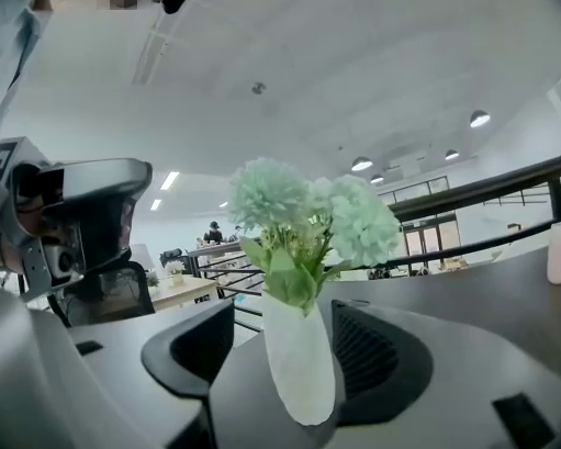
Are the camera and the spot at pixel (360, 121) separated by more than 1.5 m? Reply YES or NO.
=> YES
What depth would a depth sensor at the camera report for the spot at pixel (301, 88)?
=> The spot at pixel (301, 88) appears at a camera distance of 2.59 m.
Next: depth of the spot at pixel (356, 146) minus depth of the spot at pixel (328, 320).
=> The spot at pixel (356, 146) is farther from the camera than the spot at pixel (328, 320) by 4.27 m.
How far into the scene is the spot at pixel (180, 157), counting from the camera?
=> Along the camera's viewing axis, the spot at pixel (180, 157) is 2.13 m out.
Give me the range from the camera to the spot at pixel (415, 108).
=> Seen from the camera, the spot at pixel (415, 108) lies at a depth of 3.04 m.
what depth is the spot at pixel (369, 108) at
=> The distance between the lens and the spot at pixel (369, 108) is 3.19 m.
